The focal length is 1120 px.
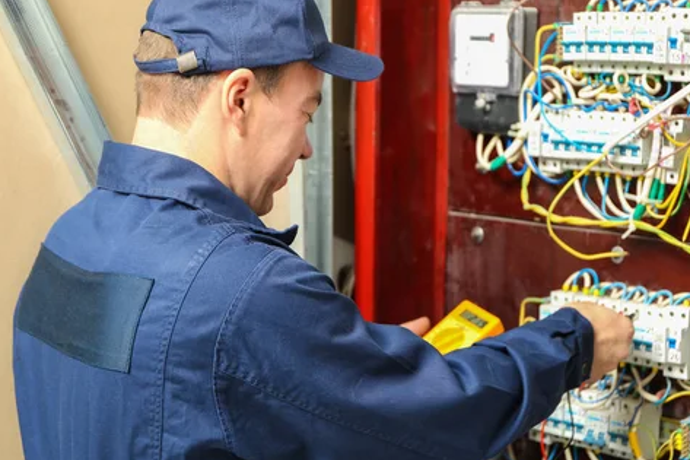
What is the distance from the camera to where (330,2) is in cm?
214

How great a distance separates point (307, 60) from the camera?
1.50 metres

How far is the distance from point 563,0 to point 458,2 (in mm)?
240

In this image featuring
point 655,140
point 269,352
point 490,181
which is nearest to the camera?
point 269,352

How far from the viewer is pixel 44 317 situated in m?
1.51

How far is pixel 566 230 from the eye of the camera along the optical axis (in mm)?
2099

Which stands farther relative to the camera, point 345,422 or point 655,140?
point 655,140

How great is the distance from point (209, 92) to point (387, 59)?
2.53ft

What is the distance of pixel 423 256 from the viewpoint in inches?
91.7

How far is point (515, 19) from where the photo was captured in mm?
2056

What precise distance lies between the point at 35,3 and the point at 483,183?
93 cm

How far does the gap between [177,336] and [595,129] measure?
0.93m

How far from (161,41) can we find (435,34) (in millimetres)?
891

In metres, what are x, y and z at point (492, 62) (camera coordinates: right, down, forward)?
(0.28, -0.31, 2.10)

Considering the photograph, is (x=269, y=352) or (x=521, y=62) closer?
(x=269, y=352)

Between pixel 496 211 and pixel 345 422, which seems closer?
pixel 345 422

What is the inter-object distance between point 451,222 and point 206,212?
0.94 metres

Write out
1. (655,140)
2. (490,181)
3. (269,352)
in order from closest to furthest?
(269,352) < (655,140) < (490,181)

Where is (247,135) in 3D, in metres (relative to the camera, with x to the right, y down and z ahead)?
(-0.13, -0.13, 1.49)

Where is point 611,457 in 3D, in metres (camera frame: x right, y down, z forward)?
(0.50, 0.43, 2.11)

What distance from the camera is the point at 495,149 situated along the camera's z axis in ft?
7.24

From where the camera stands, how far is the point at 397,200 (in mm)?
2244

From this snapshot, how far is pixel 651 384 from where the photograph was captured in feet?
6.60
